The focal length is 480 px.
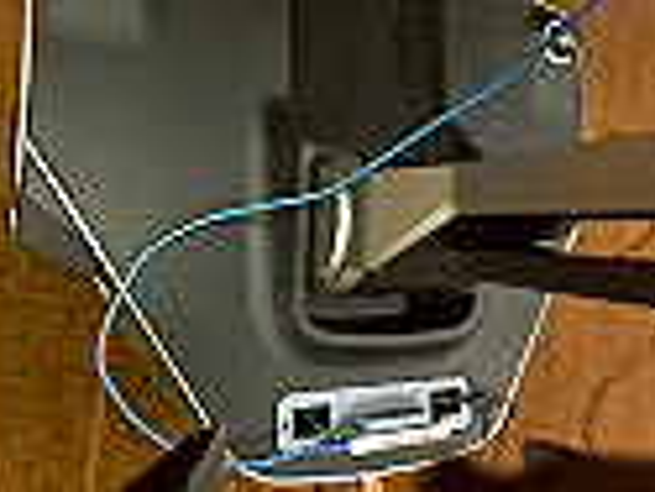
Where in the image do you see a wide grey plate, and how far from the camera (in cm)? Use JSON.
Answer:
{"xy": [180, 196], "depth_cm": 39.6}

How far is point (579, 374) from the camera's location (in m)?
1.124

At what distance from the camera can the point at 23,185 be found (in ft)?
1.188

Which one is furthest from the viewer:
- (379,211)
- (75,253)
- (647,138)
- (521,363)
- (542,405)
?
(542,405)

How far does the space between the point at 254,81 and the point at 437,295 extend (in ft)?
0.959

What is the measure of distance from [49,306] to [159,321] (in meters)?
0.344

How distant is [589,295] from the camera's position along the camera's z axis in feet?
0.804

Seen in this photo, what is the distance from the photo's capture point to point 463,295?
514mm

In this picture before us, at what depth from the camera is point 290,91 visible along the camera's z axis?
0.448m

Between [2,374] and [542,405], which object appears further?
[542,405]

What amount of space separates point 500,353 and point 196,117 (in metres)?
0.413

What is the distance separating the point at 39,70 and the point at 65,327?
40.0 centimetres

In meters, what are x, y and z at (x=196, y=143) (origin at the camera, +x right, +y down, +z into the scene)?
(-0.114, -0.089, 0.406)

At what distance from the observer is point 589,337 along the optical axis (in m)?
1.128

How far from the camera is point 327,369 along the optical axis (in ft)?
1.481

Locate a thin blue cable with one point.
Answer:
(248, 211)

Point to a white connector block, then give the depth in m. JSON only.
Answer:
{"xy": [379, 416], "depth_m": 0.464}

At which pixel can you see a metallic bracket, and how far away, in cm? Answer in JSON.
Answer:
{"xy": [332, 217], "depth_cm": 37.5}

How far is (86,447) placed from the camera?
659mm

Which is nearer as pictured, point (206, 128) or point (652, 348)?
point (206, 128)

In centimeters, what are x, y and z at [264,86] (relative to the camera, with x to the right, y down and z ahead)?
(-5.9, -14.8, 43.6)
